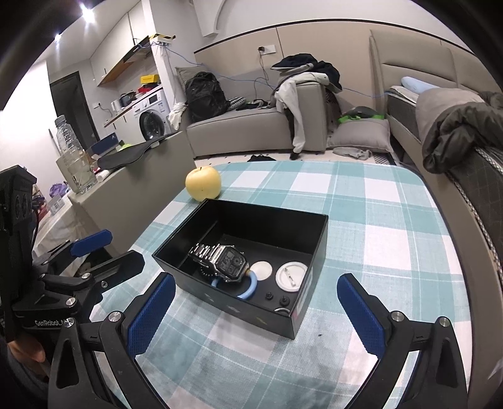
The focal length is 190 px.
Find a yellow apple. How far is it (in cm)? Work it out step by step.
Position in the image: (203, 183)
Edge pixels: (185, 187), (221, 180)
Apparent size = sqrt((221 - 185)^2 + (187 - 180)^2) = 37 px
Actual size: about 7.5 cm
Depth = focal length * actual size / apparent size = 190 * 7.5 / 37 = 38.5 cm
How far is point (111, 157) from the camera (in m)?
0.41
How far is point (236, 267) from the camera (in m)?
0.22
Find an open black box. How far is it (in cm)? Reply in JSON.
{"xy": [251, 311], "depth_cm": 15.5}
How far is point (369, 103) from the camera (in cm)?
133.6
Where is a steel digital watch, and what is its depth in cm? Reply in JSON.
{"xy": [220, 260], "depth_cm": 21.8}
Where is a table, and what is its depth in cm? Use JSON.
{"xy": [393, 239], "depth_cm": 23.2}
